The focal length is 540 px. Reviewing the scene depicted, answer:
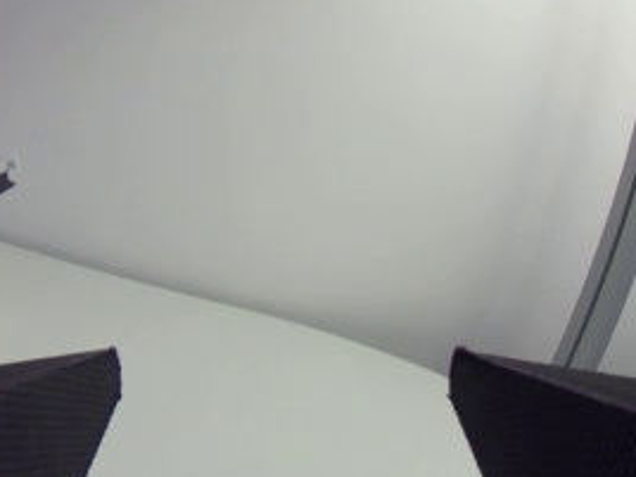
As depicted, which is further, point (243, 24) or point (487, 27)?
point (487, 27)

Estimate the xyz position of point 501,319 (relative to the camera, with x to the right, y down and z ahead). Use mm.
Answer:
(331, 146, 928)

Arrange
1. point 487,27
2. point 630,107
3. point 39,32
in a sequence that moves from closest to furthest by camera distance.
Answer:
point 39,32 → point 487,27 → point 630,107

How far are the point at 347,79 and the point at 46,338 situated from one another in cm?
54.5

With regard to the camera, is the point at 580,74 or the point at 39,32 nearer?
the point at 39,32

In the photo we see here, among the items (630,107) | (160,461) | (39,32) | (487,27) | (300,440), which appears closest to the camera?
(160,461)

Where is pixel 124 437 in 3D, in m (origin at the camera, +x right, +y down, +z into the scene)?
(-0.158, 0.167, 0.406)

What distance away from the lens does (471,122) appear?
2.720 feet

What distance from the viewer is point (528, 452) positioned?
7.5cm

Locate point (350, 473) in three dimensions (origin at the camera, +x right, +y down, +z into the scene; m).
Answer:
(0.031, 0.216, 0.463)

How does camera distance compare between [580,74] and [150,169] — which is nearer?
[150,169]

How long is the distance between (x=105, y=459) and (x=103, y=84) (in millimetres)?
543

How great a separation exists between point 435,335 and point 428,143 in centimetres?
32.8

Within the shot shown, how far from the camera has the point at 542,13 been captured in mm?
807

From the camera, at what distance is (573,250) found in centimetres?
92.4

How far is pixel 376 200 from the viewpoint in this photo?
0.83 m

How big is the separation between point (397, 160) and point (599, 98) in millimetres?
413

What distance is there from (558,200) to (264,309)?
0.54 meters

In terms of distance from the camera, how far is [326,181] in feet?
2.65

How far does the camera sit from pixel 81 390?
83mm

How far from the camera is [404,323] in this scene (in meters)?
0.89

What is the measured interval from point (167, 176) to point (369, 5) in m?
0.40

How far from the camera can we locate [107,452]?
0.38 m
